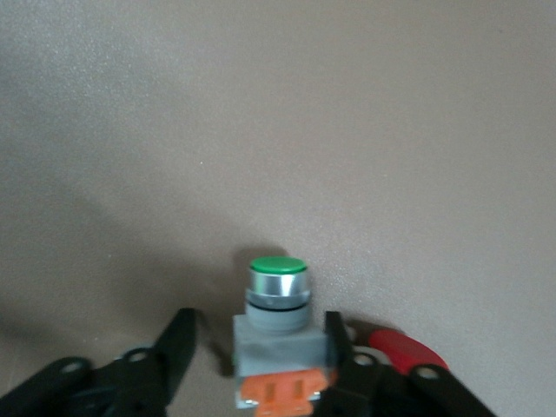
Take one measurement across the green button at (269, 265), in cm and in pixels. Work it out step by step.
Actual span ≈ 2.3 cm
Endpoints: (250, 265), (306, 265)
Span in pixels = 306 − 250 = 56 px
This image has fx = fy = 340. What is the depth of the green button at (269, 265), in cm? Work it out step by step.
Distance = focal length × actual span ÷ span in pixels = 340 × 2.3 ÷ 56 = 14.0 cm
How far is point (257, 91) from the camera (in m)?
0.149
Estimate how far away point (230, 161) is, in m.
0.149
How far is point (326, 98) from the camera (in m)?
0.157
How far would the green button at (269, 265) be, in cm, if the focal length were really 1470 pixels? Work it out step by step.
Distance = focal length × actual span ÷ span in pixels = 1470 × 2.3 ÷ 56 = 60.4 cm
